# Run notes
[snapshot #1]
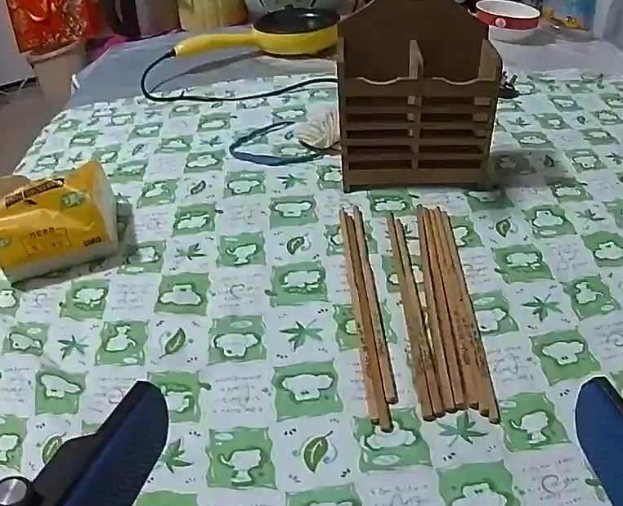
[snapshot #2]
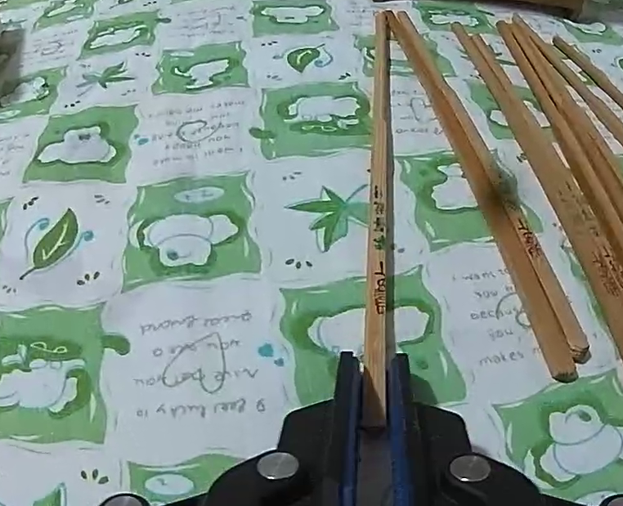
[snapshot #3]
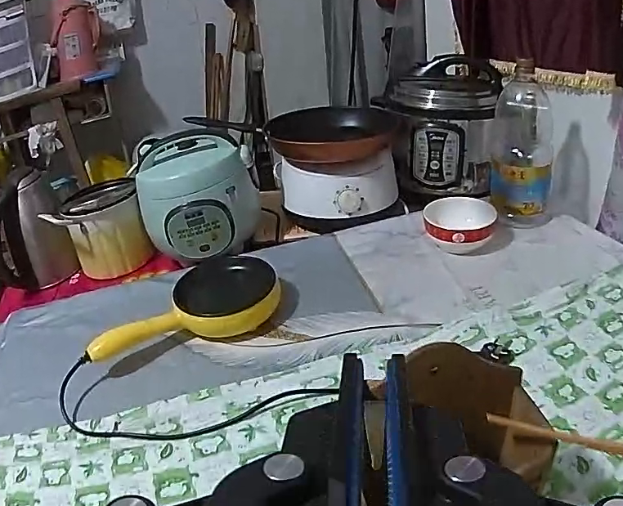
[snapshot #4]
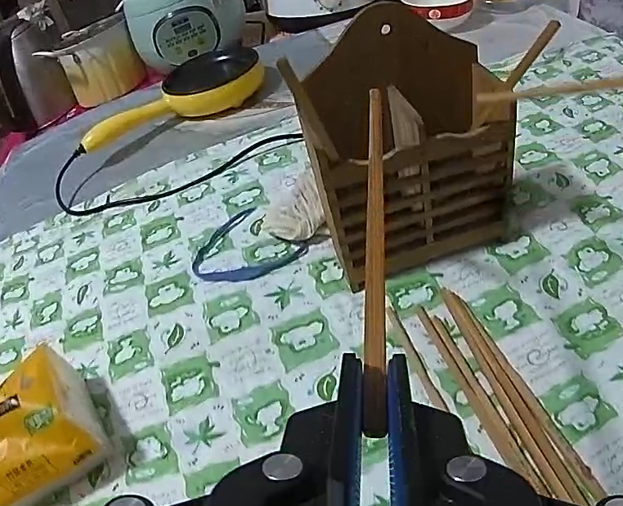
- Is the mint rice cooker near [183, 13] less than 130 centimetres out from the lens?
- Yep
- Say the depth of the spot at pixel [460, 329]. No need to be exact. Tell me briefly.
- Approximately 35 centimetres.
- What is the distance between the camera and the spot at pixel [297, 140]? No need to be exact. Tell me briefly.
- It's 56 centimetres away.
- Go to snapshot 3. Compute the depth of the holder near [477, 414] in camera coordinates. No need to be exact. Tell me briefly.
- I'd say 34 centimetres.
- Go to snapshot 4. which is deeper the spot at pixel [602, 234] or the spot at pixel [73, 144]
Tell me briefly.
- The spot at pixel [73, 144] is more distant.
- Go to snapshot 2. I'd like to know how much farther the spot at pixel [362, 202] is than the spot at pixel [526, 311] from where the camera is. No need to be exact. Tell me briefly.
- The spot at pixel [362, 202] is farther by 3 centimetres.
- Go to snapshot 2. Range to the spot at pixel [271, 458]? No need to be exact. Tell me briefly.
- It's 8 centimetres away.
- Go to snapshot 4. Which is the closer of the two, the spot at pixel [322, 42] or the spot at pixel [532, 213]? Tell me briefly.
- The spot at pixel [532, 213] is closer.
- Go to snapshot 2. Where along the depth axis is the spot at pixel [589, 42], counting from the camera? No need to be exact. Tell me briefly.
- Close to 25 centimetres.
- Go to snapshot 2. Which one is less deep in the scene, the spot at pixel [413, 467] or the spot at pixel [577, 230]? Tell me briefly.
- The spot at pixel [413, 467].
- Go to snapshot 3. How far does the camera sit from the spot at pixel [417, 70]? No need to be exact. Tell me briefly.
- Somewhere near 96 centimetres.
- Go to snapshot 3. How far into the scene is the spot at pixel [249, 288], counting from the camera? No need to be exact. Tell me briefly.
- 68 centimetres, roughly.
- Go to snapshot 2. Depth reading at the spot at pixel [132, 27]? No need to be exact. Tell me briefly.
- 24 centimetres, roughly.
